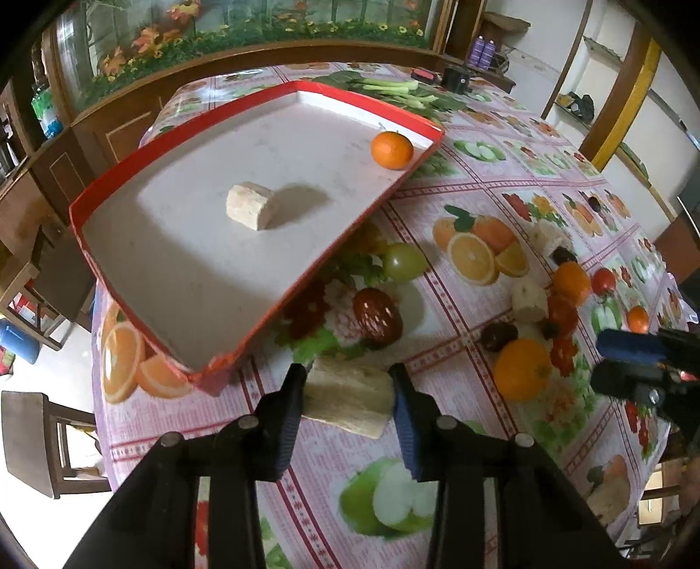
Query: distance from camera to pixel [265, 149]? (in centimeters) Answer in a sentence.
Result: Measured from the camera, pixel [265, 149] is 20.2cm away.
Query: How much farther off is pixel [502, 197] than pixel [185, 130]? (in centimeters) Answer in a sentence.
Result: Relative to the camera, pixel [502, 197] is deeper than pixel [185, 130] by 4.2cm.
Query: Check whether the distance from the camera to pixel [449, 208] is below 32cm. Yes or no?
Result: yes
